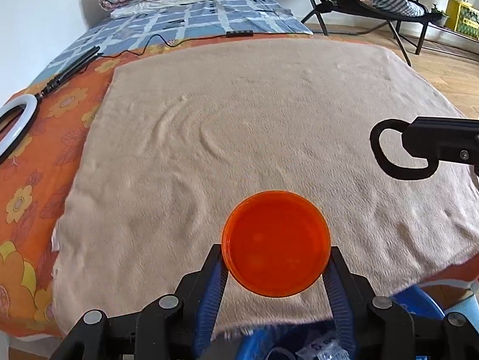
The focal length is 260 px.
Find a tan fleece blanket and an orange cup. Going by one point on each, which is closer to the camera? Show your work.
Tan fleece blanket: pixel (193, 131), depth ≈ 31.9 cm
Orange cup: pixel (276, 242), depth ≈ 11.2 cm
Compare the depths: 11.2 < 31.9
Closer to the camera: orange cup
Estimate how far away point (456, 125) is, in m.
0.108
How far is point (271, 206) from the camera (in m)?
0.116
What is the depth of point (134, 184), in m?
0.260
